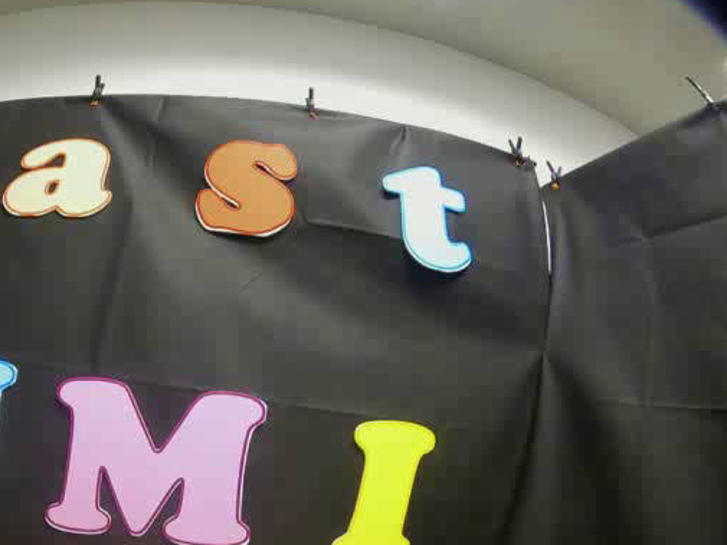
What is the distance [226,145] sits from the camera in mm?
877

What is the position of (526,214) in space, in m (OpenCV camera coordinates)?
(0.386, -0.168, 1.054)

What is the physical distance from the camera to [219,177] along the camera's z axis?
33.32 inches

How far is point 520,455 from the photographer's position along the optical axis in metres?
0.848

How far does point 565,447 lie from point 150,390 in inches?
31.78

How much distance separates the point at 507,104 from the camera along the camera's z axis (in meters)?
1.285

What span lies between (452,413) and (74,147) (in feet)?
3.038

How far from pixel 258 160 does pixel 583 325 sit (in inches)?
29.38

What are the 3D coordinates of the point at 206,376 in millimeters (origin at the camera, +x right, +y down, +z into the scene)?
(-247, 188, 701)

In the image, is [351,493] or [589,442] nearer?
[351,493]

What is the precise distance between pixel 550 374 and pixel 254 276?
0.639 meters

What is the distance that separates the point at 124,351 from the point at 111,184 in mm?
369

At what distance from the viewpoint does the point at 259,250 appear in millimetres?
814

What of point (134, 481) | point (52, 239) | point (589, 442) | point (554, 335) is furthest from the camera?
point (554, 335)

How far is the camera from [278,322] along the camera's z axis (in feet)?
2.532

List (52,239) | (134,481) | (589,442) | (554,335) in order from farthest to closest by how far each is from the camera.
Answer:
(554,335)
(589,442)
(52,239)
(134,481)

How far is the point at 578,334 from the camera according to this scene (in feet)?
3.027

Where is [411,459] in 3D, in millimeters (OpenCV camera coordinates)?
(100, 360, 769)

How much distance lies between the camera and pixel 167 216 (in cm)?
78.5

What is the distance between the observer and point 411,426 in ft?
2.582

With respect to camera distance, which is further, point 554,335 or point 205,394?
point 554,335

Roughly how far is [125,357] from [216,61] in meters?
0.853
